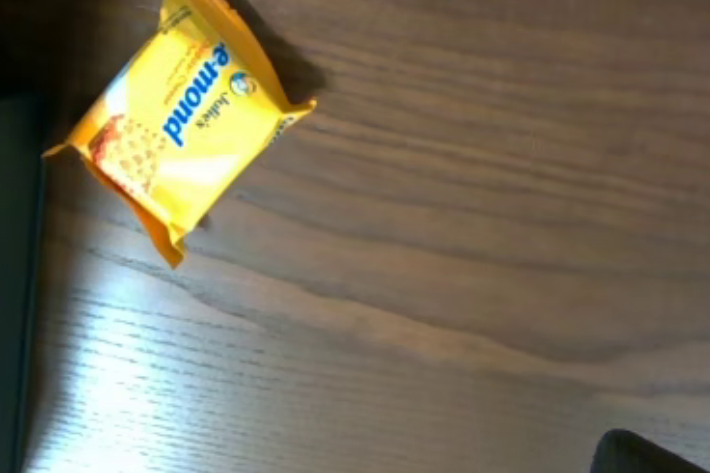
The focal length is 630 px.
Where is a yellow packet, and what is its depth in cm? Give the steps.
Location: (191, 111)
Edge pixels: (116, 189), (250, 34)
Size in pixels = sqrt((250 - 116)^2 + (189 - 34)^2) = 205 px
Real size ≈ 6.8 cm
Distance = focal length * real size / size in pixels = 630 * 6.8 / 205 = 20.9 cm
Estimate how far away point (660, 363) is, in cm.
24.7
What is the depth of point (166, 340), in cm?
25.2
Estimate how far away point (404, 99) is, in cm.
21.9
